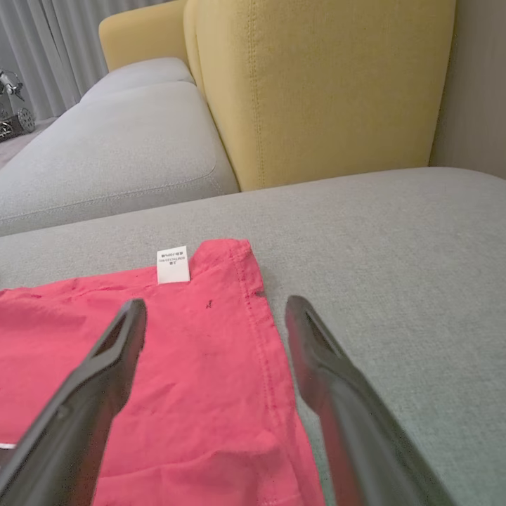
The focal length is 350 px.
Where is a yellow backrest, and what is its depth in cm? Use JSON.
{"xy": [318, 71], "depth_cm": 46.1}
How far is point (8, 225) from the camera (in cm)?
61.3
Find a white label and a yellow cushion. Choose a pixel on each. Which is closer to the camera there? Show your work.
White label: pixel (171, 257), depth ≈ 28.7 cm
Yellow cushion: pixel (140, 34), depth ≈ 236.9 cm
Comparison: 28.7 < 236.9
Closer to the camera: white label
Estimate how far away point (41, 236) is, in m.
0.426
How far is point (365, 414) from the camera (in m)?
0.069
